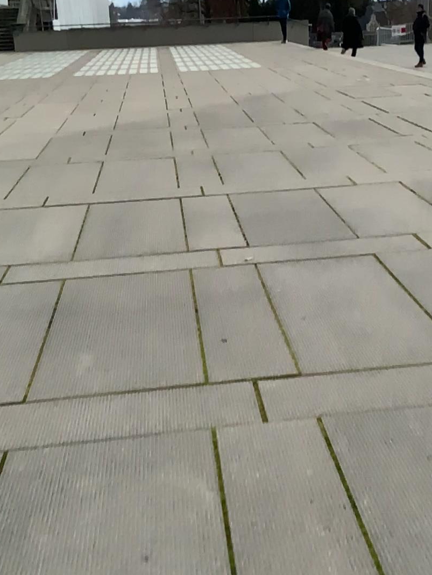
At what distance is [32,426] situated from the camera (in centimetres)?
334

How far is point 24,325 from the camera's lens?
4395 mm

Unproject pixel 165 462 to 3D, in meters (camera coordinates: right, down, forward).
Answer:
(-0.17, 0.61, 2.99)

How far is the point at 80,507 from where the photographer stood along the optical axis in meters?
2.76

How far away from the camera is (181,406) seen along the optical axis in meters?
3.42

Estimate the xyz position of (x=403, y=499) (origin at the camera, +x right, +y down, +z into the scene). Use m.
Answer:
(0.59, 0.66, 2.65)

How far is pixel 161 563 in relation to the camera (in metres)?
2.45

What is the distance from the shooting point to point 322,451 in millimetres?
2986

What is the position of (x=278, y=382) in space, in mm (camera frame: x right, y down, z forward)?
(261, 398, 3571)

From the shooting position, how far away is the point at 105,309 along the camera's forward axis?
14.9 feet

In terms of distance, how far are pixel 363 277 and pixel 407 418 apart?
1.73m

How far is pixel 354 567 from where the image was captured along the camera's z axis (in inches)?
92.7

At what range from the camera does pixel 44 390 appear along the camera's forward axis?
3.65m
